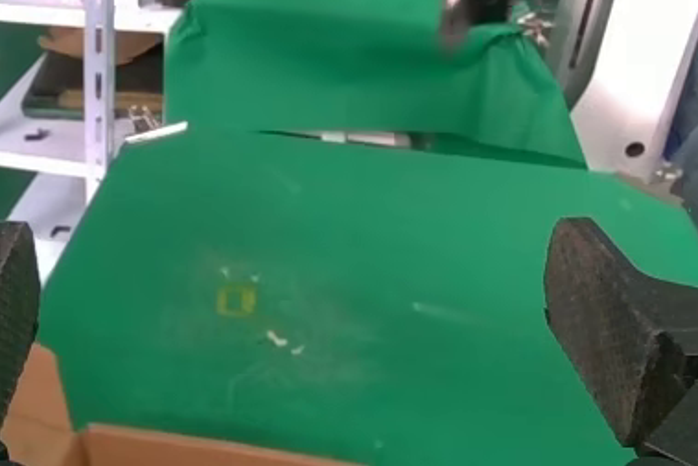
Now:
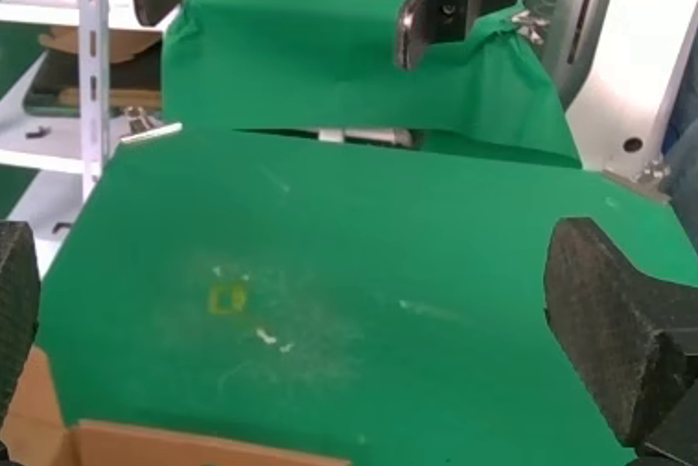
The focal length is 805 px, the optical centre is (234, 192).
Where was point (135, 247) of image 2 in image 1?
[141, 248]
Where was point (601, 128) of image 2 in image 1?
[603, 132]
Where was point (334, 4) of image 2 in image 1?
[338, 5]
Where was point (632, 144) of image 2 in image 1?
[634, 149]
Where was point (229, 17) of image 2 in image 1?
[233, 17]
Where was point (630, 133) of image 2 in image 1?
[632, 138]
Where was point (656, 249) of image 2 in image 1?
[671, 251]
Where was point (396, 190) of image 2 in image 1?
[406, 191]
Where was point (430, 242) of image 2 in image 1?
[441, 243]
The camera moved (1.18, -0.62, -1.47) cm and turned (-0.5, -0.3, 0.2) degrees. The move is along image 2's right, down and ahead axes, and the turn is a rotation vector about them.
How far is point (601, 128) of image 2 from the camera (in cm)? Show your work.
Same point in image 1: (603, 132)
Lens distortion: small
With the camera's turn undone = (603, 132) rotated by (0.5, 0.3, -0.2) degrees = (608, 123)
Disparity in x = 608 - 601 = 7 px, too small to triangulate
Depth by eye ≈ 192.0 cm
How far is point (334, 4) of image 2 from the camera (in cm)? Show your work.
Same point in image 1: (338, 5)
Lens distortion: small
With the camera's turn undone = (338, 5) rotated by (0.5, 0.3, -0.2) degrees = (342, -3)
Disparity in x = 342 - 334 = 8 px, too small to triangulate
Depth by eye ≈ 128.2 cm
